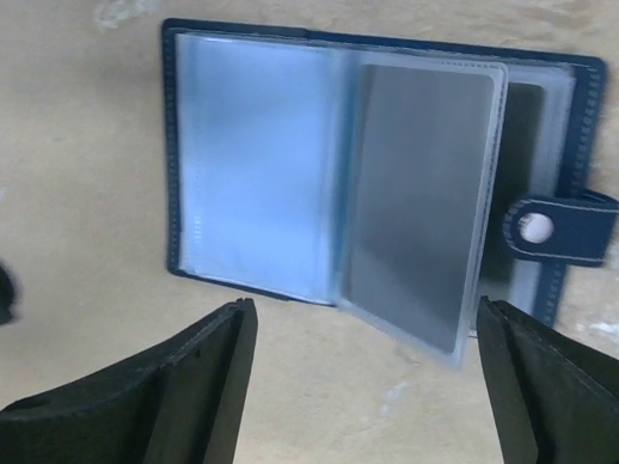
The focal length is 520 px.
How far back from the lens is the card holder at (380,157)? 0.174 m from the camera.
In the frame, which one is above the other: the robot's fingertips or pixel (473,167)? Pixel (473,167) appears above the robot's fingertips in the frame.
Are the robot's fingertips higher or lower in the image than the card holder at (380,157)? In the image, the robot's fingertips appear lower than the card holder at (380,157).
